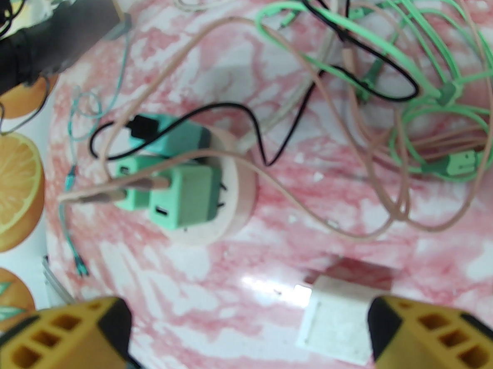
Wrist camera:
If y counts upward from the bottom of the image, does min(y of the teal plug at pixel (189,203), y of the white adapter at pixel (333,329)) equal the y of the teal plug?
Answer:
no
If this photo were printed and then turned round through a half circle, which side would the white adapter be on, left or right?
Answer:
left
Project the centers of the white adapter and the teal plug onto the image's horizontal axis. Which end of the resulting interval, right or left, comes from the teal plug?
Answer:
left
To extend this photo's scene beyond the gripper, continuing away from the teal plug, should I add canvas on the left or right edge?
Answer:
right
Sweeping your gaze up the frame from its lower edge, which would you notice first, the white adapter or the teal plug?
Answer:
the white adapter
